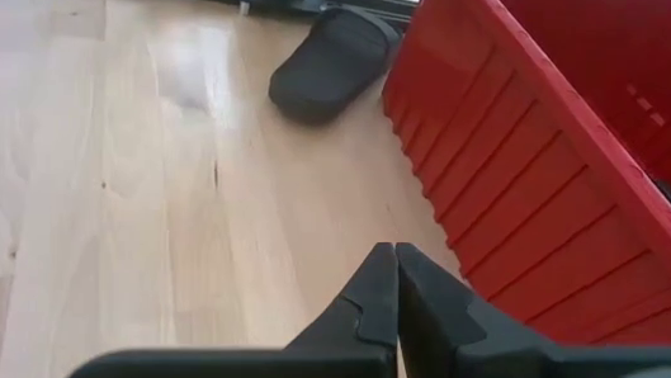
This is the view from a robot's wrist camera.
Quick one: depth of the point at (325,99)?
=> 45 centimeters
What's the range from the camera to the point at (332,48)?
=> 52 centimeters
Depth comparison between the point at (463,45) and the point at (175,10): which is farther?
=> the point at (175,10)
